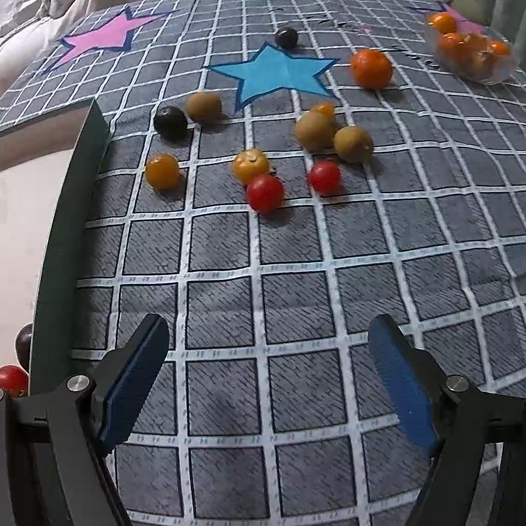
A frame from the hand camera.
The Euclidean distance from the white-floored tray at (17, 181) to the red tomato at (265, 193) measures 21.9 cm.
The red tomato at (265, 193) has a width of 2.1 cm.
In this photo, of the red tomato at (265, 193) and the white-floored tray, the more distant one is the white-floored tray.
